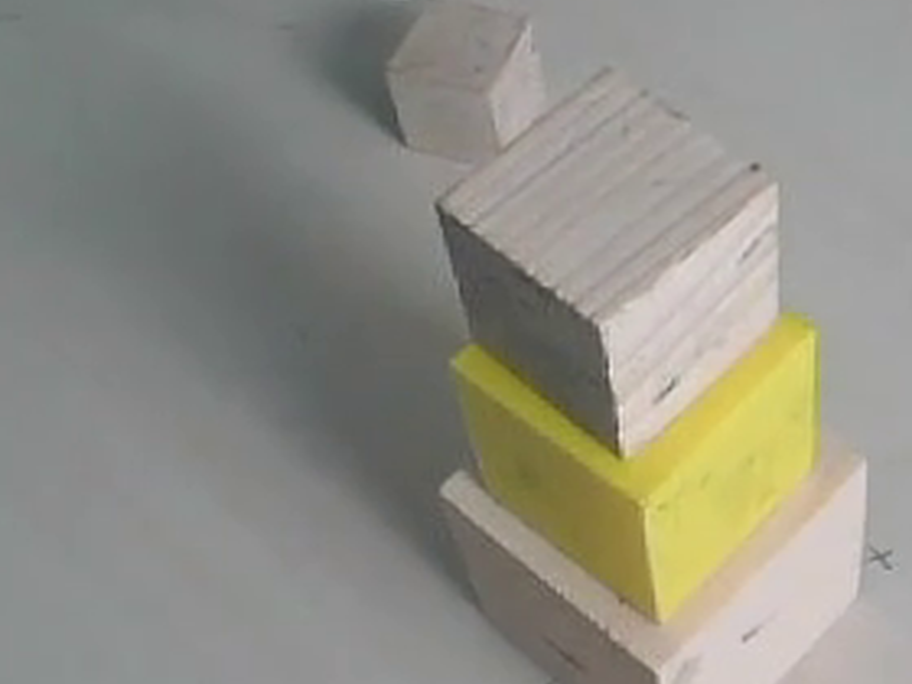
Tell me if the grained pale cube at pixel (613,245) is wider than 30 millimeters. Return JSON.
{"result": true}
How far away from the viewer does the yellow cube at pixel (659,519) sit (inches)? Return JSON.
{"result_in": 14.1}
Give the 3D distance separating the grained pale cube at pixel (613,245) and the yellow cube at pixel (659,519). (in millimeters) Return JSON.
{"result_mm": 69}
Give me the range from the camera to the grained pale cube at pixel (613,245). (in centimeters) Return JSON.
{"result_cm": 31.7}
